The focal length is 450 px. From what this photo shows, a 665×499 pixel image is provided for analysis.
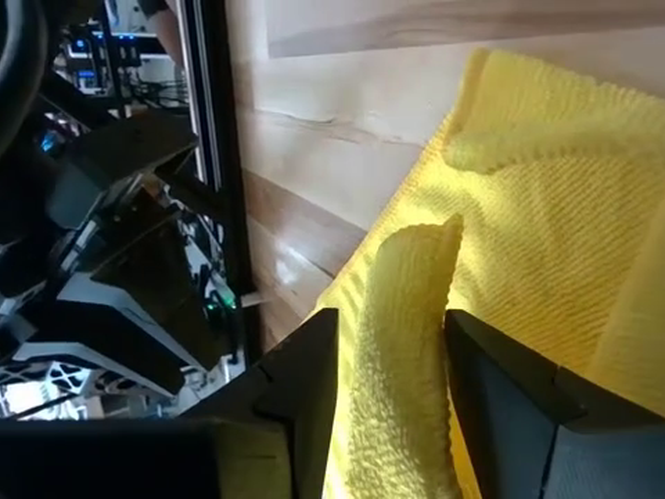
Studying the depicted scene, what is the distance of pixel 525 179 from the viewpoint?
13.1 centimetres

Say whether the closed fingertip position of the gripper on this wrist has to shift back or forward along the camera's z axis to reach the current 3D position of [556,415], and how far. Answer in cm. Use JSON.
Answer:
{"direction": "back", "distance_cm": 5.1}

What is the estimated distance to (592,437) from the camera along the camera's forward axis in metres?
0.050

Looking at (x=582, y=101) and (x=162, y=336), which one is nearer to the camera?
(x=582, y=101)

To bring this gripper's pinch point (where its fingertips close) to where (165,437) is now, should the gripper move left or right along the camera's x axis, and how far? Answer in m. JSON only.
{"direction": "left", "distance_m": 0.029}

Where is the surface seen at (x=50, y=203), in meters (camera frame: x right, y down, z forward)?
(-0.112, -0.018, 0.184)

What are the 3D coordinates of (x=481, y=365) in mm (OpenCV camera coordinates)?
(27, 21, 80)

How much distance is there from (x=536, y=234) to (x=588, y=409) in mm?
79

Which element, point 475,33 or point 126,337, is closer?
point 475,33

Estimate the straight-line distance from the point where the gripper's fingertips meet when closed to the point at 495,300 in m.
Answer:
0.054

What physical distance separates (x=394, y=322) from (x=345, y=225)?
0.150 m

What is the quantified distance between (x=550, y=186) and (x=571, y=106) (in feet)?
0.072

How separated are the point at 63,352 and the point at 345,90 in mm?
193

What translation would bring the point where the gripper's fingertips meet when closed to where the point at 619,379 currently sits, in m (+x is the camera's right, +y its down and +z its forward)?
(0.057, 0.013, 0.001)

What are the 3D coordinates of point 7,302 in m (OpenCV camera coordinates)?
(-0.146, 0.024, 0.208)

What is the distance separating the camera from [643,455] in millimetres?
42

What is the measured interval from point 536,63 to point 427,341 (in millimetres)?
87

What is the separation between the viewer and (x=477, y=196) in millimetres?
152

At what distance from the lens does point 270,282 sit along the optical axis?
1.309ft

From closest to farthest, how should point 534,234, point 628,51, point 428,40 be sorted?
1. point 628,51
2. point 534,234
3. point 428,40

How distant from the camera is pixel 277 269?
37.7cm

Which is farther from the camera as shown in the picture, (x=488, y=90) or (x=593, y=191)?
(x=488, y=90)

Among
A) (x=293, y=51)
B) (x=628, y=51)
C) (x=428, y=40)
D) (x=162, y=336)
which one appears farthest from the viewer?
(x=293, y=51)

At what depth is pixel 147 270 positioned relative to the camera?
0.215 metres

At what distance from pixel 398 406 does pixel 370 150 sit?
142 millimetres

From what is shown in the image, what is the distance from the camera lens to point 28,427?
35mm

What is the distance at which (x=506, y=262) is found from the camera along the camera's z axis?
14.0 cm
